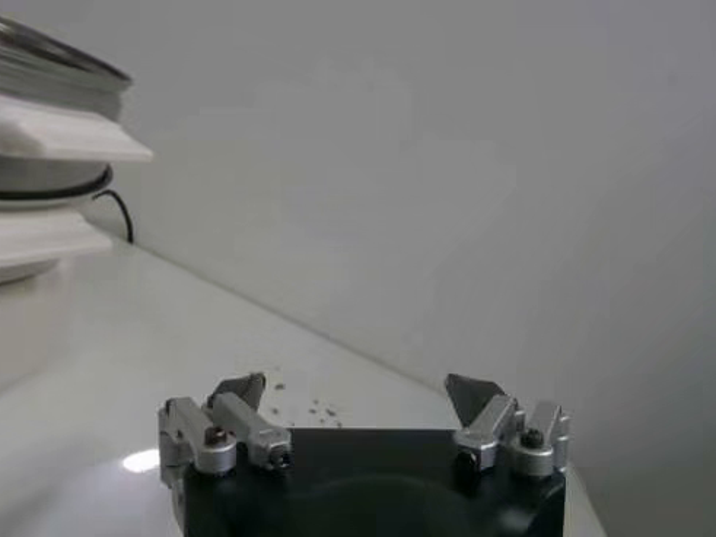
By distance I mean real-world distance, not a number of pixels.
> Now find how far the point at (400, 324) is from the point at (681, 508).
37.7 centimeters
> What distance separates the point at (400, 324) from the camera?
57.7 centimeters
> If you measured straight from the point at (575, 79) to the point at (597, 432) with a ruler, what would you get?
38.6 centimeters
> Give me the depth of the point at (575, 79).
48.4 centimeters
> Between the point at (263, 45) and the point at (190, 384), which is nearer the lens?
the point at (190, 384)
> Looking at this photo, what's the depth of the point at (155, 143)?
59.1 centimeters
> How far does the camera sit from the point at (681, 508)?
55.3 centimeters
